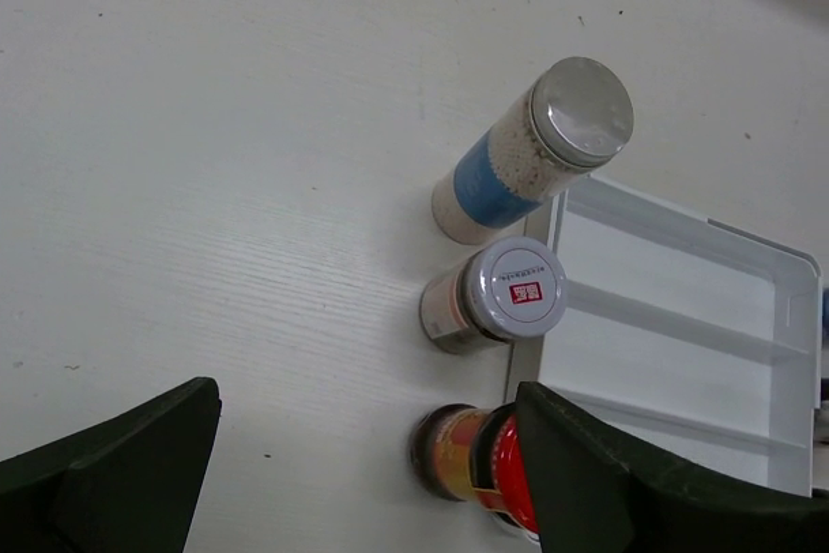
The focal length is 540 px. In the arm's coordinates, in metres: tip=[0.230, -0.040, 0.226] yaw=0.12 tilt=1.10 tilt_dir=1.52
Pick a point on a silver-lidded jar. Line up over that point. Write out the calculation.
Silver-lidded jar: at (566, 125)
Where the gripper would land: (271, 415)
Error right in the image ≈ 0.122 m
Error up in the image ≈ 0.142 m
Image right, in the arm's axes = (cos(yaw), sin(yaw)) = (cos(0.12), sin(0.12)) = (0.993, 0.120)
Image up, in the arm's axes = (-sin(yaw), cos(yaw)) = (-0.120, 0.993)
Move = error right · image right + error up · image up = 0.122 · (0.993, 0.120) + 0.142 · (-0.120, 0.993) = (0.104, 0.156) m
New position = tip + move = (0.230, -0.040) + (0.104, 0.156) = (0.334, 0.116) m
Length of the move = √(0.104² + 0.156²) = 0.187 m
Lined up before moving (within 0.02 m)? 0.187 ≥ 0.02, so no
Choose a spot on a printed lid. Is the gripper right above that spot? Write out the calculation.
Printed lid: at (516, 282)
Where the gripper would land: (271, 415)
Error right in the image ≈ 0.125 m
Error up in the image ≈ 0.076 m
Image right, in the arm's axes = (cos(yaw), sin(yaw)) = (cos(0.12), sin(0.12)) = (0.993, 0.120)
Image up, in the arm's axes = (-sin(yaw), cos(yaw)) = (-0.120, 0.993)
Move = error right · image right + error up · image up = 0.125 · (0.993, 0.120) + 0.076 · (-0.120, 0.993) = (0.115, 0.090) m
New position = tip + move = (0.230, -0.040) + (0.115, 0.090) = (0.345, 0.050) m
Length of the move = √(0.115² + 0.090²) = 0.146 m
Lined up (within 0.02 m)? 0.146 ≥ 0.02, so no
